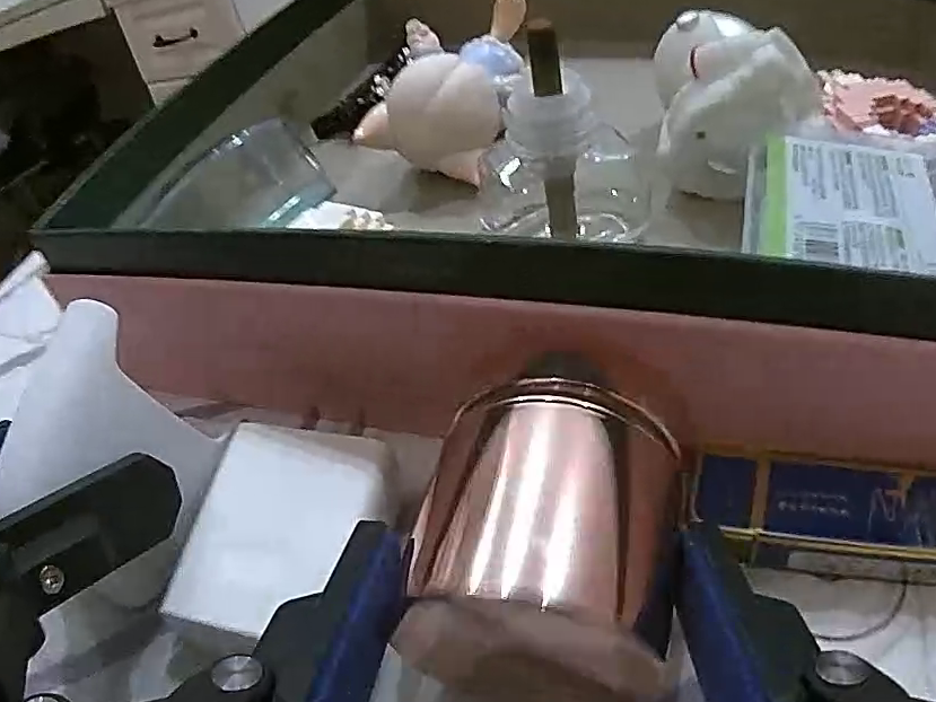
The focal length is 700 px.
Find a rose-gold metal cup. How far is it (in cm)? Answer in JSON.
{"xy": [548, 517], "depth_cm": 10.5}
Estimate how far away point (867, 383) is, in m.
0.116
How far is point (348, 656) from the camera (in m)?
0.084
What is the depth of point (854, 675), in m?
0.072
